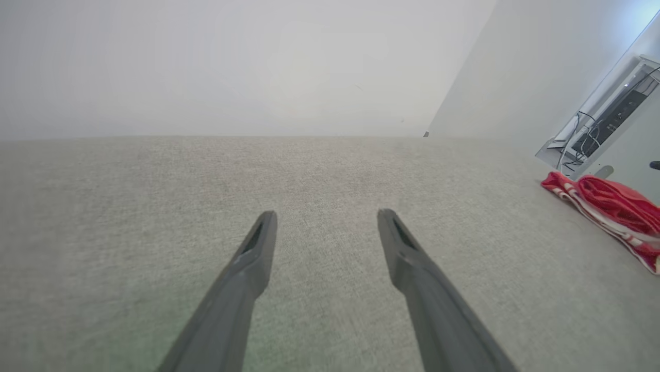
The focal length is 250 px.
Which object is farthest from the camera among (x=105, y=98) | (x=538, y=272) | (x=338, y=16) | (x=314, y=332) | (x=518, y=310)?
(x=338, y=16)

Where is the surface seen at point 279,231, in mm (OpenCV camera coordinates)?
(-32, 38, 172)

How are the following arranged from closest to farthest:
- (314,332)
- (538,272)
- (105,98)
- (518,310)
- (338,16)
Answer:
1. (314,332)
2. (518,310)
3. (538,272)
4. (105,98)
5. (338,16)

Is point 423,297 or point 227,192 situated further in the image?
point 227,192

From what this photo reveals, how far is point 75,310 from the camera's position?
0.363 ft

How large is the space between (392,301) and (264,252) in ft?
0.34

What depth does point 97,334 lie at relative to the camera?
0.11 m

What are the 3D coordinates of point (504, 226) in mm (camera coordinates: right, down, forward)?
(173, 49, 242)

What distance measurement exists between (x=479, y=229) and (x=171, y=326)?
0.24 m

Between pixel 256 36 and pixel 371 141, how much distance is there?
0.22 meters

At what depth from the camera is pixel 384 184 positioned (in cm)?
24.9

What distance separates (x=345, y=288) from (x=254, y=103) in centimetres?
35.3

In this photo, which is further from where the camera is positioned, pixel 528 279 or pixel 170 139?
pixel 170 139

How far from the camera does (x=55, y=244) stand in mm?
132

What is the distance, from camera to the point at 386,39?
17.72 inches

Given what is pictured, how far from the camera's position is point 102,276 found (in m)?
0.12

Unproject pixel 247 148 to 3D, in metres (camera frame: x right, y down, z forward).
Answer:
(-0.079, -0.028, 0.253)

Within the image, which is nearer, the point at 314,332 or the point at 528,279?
the point at 314,332

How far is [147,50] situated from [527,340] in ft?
1.53

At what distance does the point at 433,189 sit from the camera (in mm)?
263

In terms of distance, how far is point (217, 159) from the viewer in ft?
0.74

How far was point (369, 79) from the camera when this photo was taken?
19.27 inches

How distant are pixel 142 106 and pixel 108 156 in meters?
0.19
